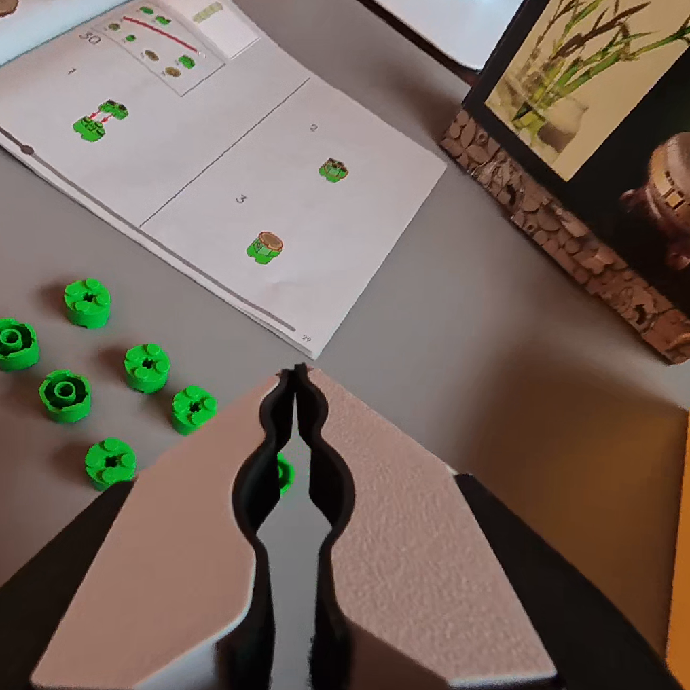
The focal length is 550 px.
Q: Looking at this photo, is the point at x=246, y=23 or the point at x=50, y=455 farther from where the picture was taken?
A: The point at x=246, y=23.
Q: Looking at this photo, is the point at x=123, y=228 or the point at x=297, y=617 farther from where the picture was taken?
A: The point at x=123, y=228.
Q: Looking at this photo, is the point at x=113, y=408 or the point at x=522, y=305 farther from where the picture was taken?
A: The point at x=522, y=305.
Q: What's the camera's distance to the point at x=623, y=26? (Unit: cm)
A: 28.0 centimetres.
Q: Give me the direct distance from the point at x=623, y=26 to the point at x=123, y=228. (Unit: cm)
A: 24.0 centimetres.
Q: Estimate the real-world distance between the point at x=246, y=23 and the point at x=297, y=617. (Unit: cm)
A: 32.6 centimetres.
